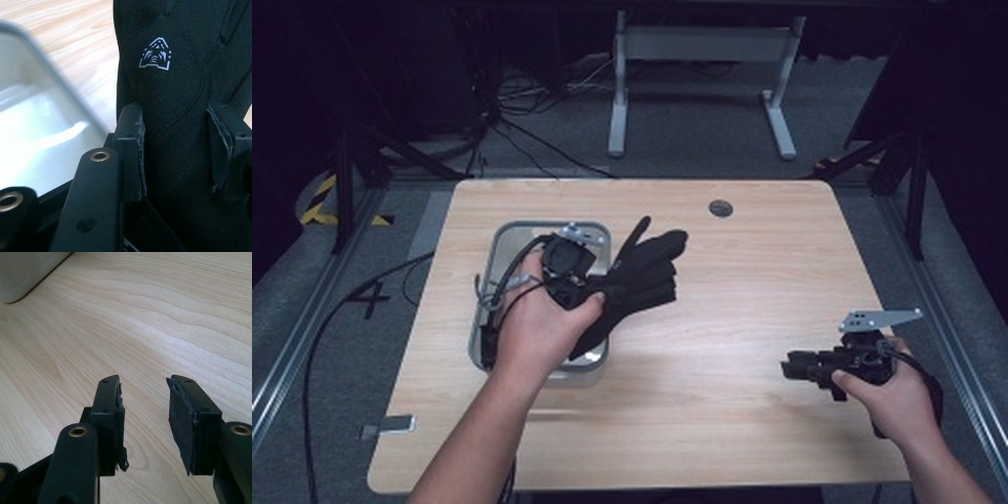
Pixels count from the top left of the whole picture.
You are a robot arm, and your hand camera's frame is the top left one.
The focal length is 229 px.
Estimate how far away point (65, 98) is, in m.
0.281
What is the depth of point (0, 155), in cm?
23.8
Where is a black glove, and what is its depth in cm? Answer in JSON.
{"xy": [189, 79], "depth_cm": 9.2}
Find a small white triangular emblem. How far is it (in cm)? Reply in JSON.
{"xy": [156, 54], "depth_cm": 9.2}
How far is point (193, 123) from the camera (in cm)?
9.3
